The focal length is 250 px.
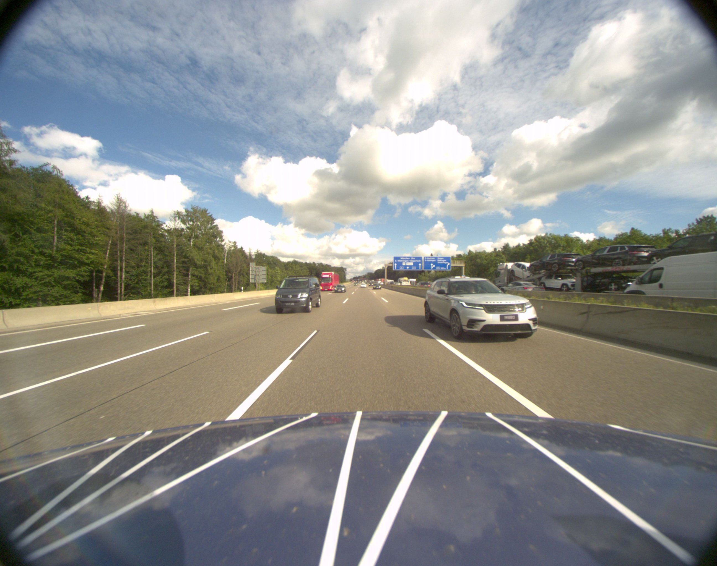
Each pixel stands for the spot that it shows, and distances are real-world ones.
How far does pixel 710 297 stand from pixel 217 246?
65.8 m

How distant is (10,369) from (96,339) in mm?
3405

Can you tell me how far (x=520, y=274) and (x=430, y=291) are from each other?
21769 millimetres

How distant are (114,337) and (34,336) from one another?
3538mm

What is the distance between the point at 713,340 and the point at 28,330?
67.7 feet

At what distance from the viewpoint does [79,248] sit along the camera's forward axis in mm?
32938

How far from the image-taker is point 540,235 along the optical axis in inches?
2106

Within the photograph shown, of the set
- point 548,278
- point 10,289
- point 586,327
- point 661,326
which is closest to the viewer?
point 661,326

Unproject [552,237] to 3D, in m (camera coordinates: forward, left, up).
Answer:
(52.51, -40.21, 10.06)

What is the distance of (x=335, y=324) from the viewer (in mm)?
10500

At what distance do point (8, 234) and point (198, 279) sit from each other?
27.9 meters

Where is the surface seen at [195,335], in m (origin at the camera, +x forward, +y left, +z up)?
(8.74, 5.72, -1.73)

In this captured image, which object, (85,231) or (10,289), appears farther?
(85,231)

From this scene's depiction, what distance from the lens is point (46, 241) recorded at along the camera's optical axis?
1186 inches

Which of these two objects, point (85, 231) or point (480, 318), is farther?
point (85, 231)

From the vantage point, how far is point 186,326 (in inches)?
421

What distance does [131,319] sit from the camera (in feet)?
45.0

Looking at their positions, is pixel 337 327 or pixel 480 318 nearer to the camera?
pixel 480 318

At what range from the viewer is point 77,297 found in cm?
3234

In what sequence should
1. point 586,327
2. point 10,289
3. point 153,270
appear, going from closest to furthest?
1. point 586,327
2. point 10,289
3. point 153,270

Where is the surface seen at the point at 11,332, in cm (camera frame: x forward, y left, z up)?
(984, 1362, -183)

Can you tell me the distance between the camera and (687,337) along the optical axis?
16.2ft

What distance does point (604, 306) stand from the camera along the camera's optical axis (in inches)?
296
